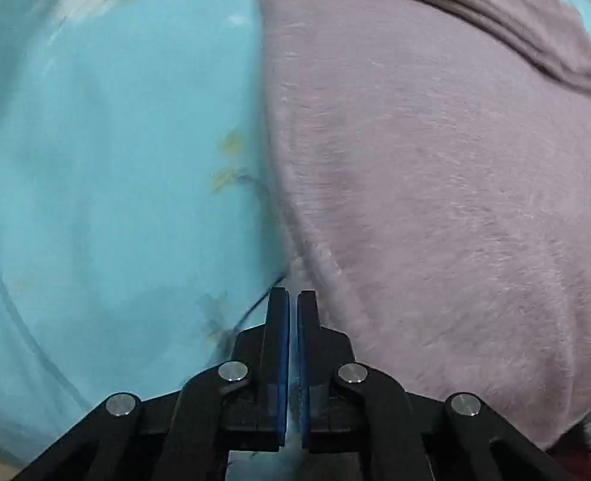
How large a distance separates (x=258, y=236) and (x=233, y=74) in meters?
0.11

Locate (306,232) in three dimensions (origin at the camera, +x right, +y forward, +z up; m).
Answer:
(0.005, 0.180, 0.004)

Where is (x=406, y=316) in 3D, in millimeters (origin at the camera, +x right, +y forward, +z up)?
(55, 173, -38)

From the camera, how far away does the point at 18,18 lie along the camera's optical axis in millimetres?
182

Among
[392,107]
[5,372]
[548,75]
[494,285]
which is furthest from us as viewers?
[548,75]

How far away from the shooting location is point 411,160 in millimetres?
207

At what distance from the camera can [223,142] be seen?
199mm

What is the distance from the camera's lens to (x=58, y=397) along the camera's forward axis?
0.14 meters

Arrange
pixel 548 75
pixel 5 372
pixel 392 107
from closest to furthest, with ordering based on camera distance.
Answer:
1. pixel 5 372
2. pixel 392 107
3. pixel 548 75

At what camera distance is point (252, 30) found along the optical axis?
9.11 inches

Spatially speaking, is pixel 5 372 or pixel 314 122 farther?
pixel 314 122

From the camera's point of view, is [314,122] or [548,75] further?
[548,75]

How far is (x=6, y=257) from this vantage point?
0.476 feet

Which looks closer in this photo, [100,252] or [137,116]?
[100,252]

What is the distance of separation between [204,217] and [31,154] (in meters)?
0.11

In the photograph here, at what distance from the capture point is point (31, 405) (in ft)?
0.44

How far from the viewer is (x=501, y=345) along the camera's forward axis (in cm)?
17.8

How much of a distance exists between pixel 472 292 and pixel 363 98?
0.13 metres

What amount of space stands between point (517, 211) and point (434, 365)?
119 millimetres

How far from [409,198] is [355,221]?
3.8cm

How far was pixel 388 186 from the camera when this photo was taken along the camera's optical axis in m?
0.20

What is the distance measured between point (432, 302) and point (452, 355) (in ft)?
0.11

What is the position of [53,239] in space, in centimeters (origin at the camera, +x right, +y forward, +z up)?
(-12.2, 15.6, -0.2)
